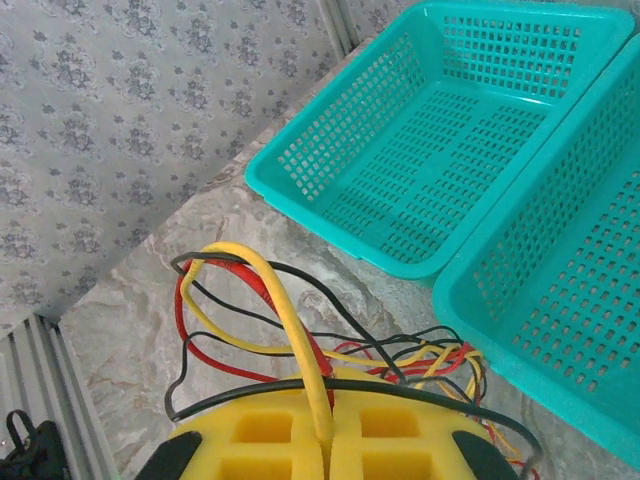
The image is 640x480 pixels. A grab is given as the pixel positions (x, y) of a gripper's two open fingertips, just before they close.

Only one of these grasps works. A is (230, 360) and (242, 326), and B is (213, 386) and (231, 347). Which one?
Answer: B

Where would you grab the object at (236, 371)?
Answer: [[216, 384], [230, 348]]

